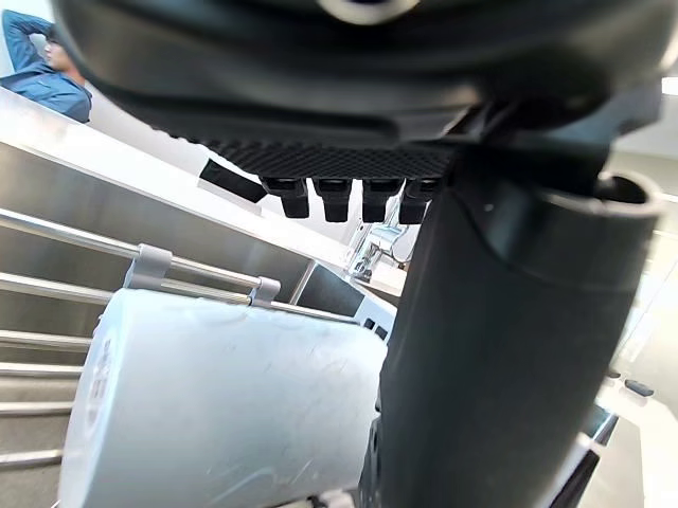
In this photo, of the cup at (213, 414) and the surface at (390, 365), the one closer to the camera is the surface at (390, 365).
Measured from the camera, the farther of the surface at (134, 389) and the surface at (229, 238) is the surface at (229, 238).
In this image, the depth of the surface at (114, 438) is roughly eighty-one millimetres.
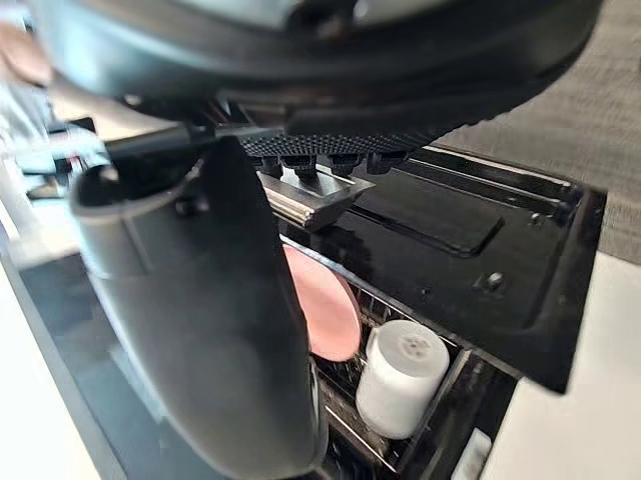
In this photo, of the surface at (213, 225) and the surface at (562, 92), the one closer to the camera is the surface at (213, 225).
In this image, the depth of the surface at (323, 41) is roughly forty millimetres.
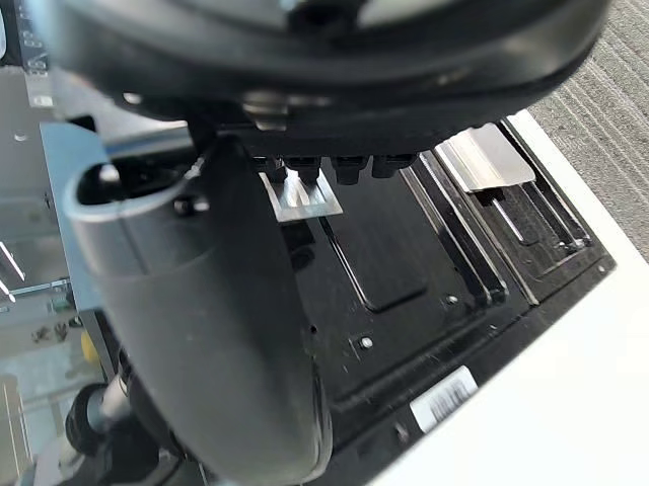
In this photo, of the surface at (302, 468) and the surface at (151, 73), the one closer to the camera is the surface at (151, 73).
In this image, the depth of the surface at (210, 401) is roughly sixty-one millimetres.
